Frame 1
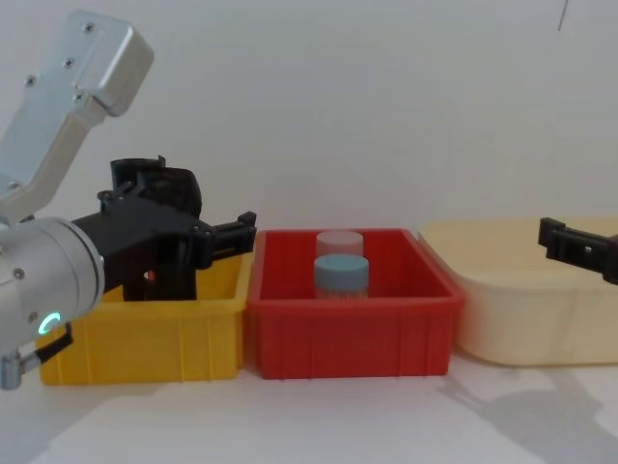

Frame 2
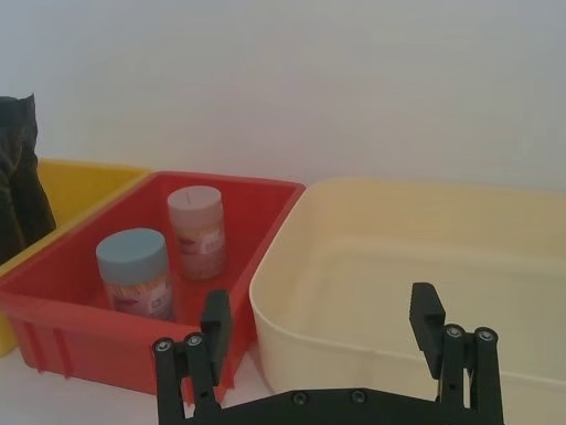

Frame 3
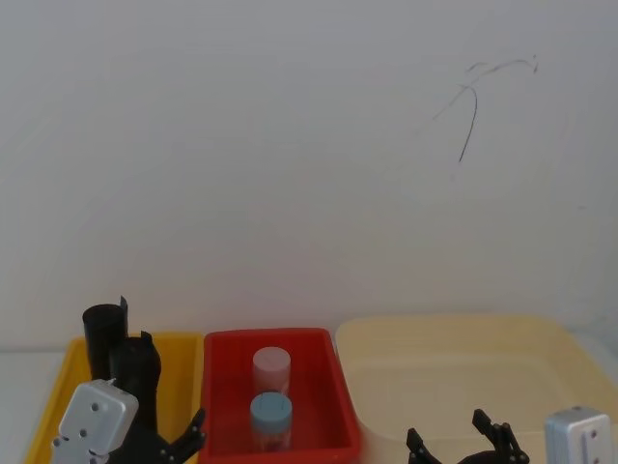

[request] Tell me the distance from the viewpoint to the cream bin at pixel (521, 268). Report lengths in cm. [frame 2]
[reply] Maybe 43.3 centimetres.
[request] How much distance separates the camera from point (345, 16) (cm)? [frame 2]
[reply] Looks like 45.2 centimetres.
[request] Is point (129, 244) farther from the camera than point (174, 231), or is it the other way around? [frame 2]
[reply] The farther one is point (174, 231).
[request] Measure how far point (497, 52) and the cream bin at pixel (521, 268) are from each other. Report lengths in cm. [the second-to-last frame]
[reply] About 22.3 centimetres, straight-line.
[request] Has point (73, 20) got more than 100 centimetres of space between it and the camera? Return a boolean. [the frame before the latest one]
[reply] false
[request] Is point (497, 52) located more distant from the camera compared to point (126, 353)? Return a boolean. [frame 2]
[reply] true
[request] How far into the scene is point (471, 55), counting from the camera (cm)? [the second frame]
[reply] It's 43.8 centimetres away.
